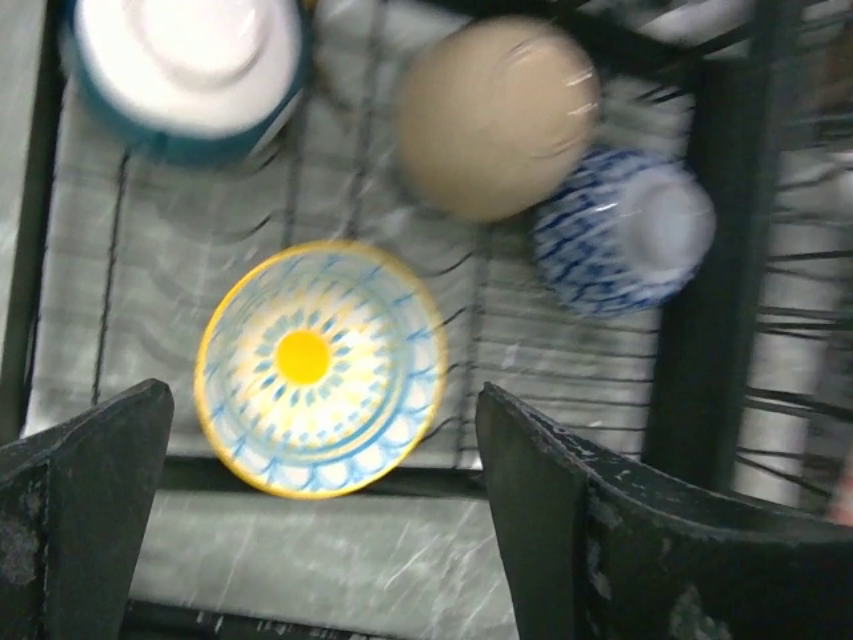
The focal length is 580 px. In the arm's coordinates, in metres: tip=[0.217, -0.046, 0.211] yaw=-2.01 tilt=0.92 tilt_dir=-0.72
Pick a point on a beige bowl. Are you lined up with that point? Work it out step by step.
Beige bowl: pixel (497, 106)
Going straight down, the gripper lands at: (231, 352)
Offset right in the image ≈ 0.126 m
Offset up in the image ≈ 0.125 m
Image right, in the arm's axes = (cos(yaw), sin(yaw)) = (cos(-2.01), sin(-2.01)) = (-0.425, -0.905)
Image up, in the arm's axes = (-sin(yaw), cos(yaw)) = (0.905, -0.425)
Move = offset right × image right + offset up × image up = 0.126 × (-0.425, -0.905) + 0.125 × (0.905, -0.425) = (0.060, -0.167) m
New position = tip + move = (0.217, -0.046) + (0.060, -0.167) = (0.277, -0.213) m
Distance to move = √(0.060² + (-0.167)²) = 0.177 m
Lined up (within 0.02 m)? 0.177 ≥ 0.02, so no
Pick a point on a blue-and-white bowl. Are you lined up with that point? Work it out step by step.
Blue-and-white bowl: pixel (623, 234)
Going straight down, the gripper lands at: (231, 352)
Offset right in the image ≈ 0.222 m
Offset up in the image ≈ 0.068 m
Image right, in the arm's axes = (cos(yaw), sin(yaw)) = (cos(-2.01), sin(-2.01)) = (-0.425, -0.905)
Image up, in the arm's axes = (-sin(yaw), cos(yaw)) = (0.905, -0.425)
Move = offset right × image right + offset up × image up = 0.222 × (-0.425, -0.905) + 0.068 × (0.905, -0.425) = (-0.033, -0.230) m
New position = tip + move = (0.217, -0.046) + (-0.033, -0.230) = (0.184, -0.276) m
Distance to move = √((-0.033)² + (-0.230)²) = 0.232 m
Lined up (within 0.02 m)? 0.232 ≥ 0.02, so no
